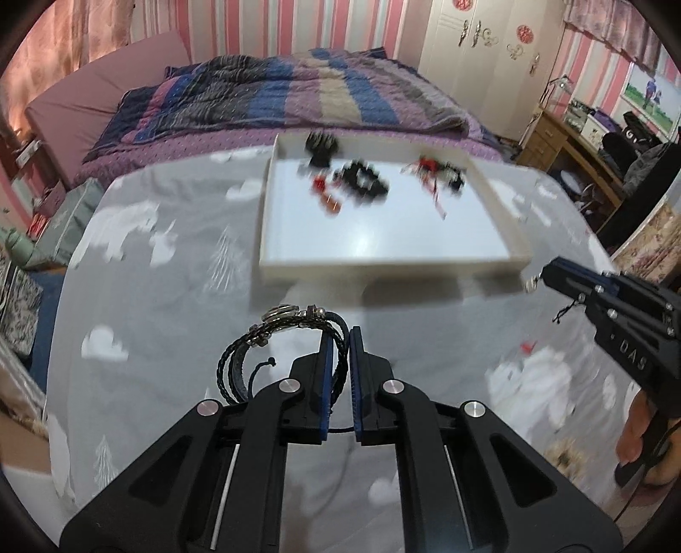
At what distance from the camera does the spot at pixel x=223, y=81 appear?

1.173 meters

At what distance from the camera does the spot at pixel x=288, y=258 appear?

0.272 meters

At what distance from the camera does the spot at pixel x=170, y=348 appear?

0.202 meters

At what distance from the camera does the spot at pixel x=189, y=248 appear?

0.265 meters

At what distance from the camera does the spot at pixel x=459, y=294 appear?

0.273 meters

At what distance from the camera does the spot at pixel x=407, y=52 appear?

1.825 meters

